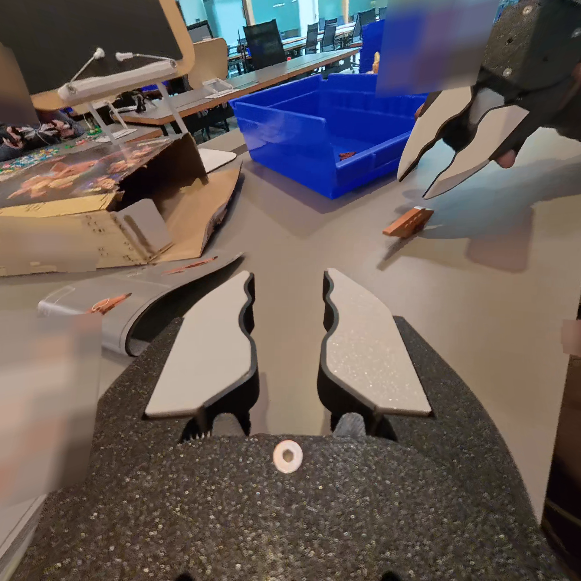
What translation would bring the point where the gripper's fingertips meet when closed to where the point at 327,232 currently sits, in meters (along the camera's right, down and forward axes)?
(0.047, -0.062, 0.157)

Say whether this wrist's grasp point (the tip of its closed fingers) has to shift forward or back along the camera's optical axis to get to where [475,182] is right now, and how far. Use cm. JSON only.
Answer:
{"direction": "forward", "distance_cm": 18.5}

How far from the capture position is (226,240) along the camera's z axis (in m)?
0.32

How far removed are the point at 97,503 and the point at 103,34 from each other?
2.125 ft

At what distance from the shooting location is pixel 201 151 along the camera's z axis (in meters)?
0.60

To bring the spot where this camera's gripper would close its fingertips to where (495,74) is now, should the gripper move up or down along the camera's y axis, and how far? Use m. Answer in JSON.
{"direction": "up", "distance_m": 0.172}

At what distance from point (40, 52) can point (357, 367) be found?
0.62 meters

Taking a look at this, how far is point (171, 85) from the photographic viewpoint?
2.90 meters

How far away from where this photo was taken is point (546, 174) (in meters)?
0.32

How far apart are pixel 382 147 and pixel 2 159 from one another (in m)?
2.36

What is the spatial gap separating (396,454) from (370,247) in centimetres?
24.4

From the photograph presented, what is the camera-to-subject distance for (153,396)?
2.57 inches

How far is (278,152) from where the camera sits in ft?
1.30

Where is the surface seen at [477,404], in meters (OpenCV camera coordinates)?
(0.049, 0.030, 0.063)

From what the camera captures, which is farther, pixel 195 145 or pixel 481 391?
pixel 195 145

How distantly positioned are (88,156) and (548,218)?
665 mm

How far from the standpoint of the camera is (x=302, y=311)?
0.734 ft

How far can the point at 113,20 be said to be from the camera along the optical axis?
1.343 ft

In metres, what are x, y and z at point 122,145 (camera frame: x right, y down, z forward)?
(-0.309, -0.267, 0.448)

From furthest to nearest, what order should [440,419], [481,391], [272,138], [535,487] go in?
1. [272,138]
2. [481,391]
3. [535,487]
4. [440,419]

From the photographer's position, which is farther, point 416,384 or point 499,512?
point 416,384

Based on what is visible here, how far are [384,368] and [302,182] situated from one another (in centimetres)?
37.4

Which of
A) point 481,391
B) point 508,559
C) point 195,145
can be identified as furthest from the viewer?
point 195,145

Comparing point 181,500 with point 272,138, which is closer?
point 181,500

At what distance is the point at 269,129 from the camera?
1.245 ft

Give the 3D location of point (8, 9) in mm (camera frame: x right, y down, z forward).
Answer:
(-389, -388, 337)

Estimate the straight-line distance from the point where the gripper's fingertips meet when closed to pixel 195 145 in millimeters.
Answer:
398
